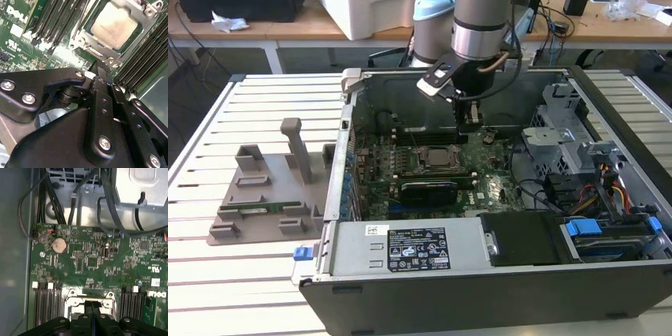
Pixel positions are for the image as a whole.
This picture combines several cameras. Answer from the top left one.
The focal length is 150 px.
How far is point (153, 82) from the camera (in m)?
0.209
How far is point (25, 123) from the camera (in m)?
0.070
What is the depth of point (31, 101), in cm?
7.1
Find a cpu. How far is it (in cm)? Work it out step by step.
Pixel: (114, 25)
Opposite edges: (102, 41), (125, 10)
Apparent span = √((125 - 102)² + (41 - 10)²) = 39 px
True span ≈ 4.2 cm
Distance = focal length × true span / apparent span = 150 × 4.2 / 39 = 16.2 cm
